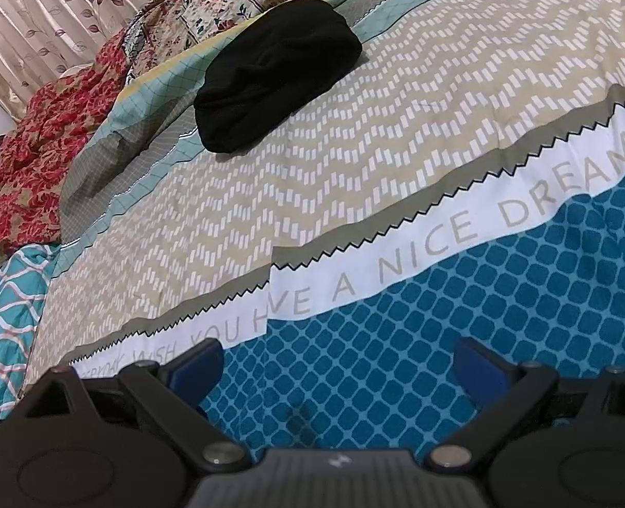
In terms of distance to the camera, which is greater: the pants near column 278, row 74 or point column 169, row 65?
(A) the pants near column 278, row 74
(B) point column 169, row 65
B
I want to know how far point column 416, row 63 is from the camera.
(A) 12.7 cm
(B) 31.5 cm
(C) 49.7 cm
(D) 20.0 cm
B
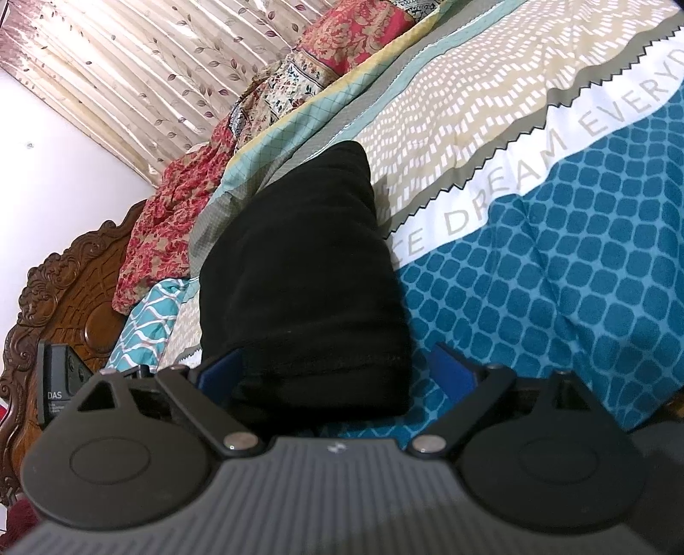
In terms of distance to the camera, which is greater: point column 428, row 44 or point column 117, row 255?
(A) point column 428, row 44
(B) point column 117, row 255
B
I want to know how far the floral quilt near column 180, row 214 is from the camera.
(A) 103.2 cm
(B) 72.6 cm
A
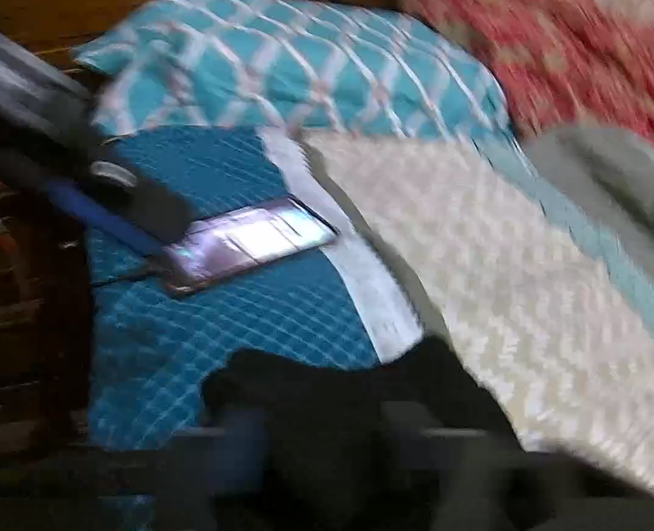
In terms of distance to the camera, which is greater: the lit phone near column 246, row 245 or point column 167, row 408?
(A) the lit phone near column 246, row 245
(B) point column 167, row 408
A
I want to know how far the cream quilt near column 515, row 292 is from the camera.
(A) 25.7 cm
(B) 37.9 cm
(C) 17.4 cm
B
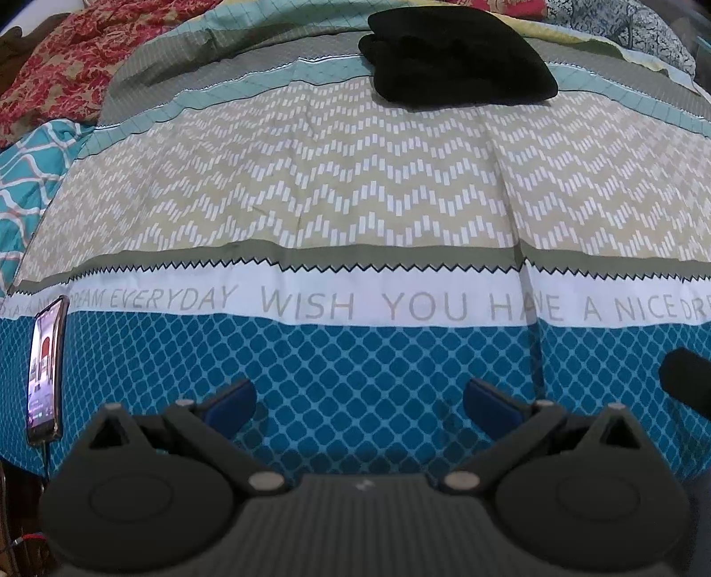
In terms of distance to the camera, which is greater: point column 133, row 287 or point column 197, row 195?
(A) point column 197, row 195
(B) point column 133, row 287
A
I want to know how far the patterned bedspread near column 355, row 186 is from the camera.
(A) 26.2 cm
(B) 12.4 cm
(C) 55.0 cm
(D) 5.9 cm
A
